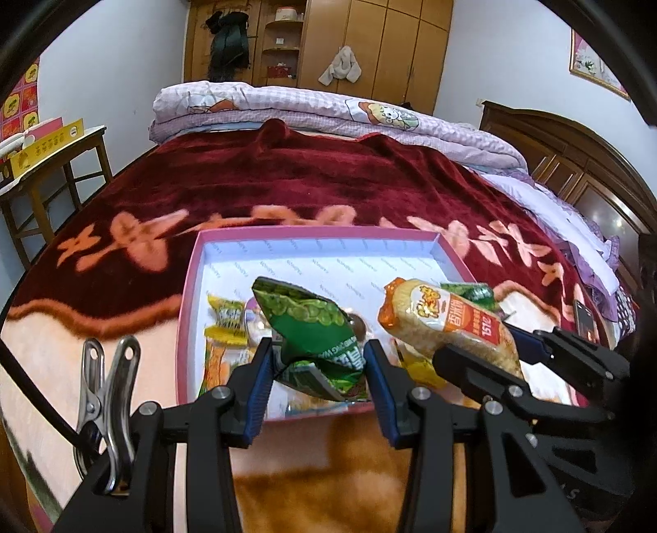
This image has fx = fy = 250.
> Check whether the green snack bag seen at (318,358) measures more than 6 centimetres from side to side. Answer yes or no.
no
